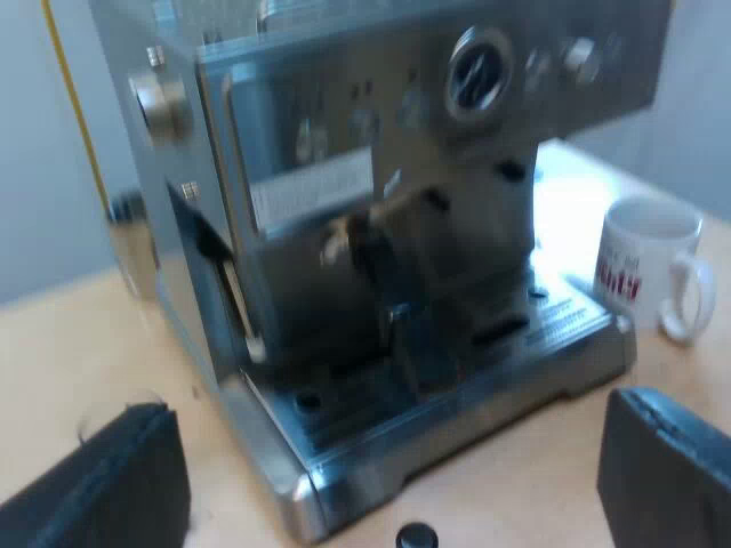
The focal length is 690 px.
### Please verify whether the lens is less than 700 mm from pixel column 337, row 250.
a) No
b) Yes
b

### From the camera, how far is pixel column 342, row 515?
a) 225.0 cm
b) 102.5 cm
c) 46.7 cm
c

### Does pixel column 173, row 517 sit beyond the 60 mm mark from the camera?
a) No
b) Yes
b

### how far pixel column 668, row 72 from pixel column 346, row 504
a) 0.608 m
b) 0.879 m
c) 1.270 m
c

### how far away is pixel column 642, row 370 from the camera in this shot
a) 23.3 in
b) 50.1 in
a

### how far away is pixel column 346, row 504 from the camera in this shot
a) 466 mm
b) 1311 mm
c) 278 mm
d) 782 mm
a

